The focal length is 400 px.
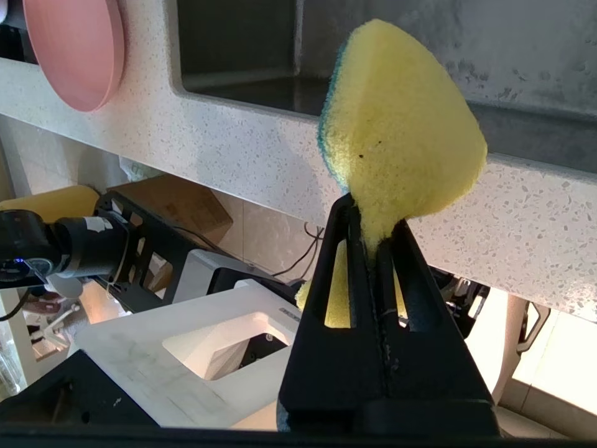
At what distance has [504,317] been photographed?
3.056ft

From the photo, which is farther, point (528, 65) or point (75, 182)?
point (75, 182)

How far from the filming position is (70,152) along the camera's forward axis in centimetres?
249.2

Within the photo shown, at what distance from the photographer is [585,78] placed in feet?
1.287

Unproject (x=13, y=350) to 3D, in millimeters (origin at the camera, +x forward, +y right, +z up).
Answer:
(1269, -859, -382)

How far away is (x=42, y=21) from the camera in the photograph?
1.813ft

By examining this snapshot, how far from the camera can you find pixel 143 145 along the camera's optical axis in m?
0.537

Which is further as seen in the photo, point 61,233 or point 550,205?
point 61,233

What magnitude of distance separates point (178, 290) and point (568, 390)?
1189 millimetres

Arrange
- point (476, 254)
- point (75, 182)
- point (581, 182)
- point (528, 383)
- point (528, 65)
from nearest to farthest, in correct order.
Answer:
point (581, 182) < point (476, 254) < point (528, 65) < point (528, 383) < point (75, 182)

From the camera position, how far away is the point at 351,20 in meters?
0.532

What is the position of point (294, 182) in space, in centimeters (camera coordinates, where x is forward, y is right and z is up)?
(39.9, -0.4, 4.1)

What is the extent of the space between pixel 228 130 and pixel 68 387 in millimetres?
272

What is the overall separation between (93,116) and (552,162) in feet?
1.873

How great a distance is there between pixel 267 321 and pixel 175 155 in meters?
0.229

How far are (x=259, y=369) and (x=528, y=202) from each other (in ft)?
0.832

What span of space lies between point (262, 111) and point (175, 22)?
16.0cm

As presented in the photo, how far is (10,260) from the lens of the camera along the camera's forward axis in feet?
1.598

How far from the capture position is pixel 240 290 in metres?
0.482

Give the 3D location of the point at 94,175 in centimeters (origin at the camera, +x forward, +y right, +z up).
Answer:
(239.6, -117.3, 27.7)

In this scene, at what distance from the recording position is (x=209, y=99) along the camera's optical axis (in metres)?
0.442

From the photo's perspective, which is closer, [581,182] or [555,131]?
[581,182]

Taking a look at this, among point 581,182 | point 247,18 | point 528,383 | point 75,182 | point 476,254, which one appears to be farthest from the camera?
point 75,182
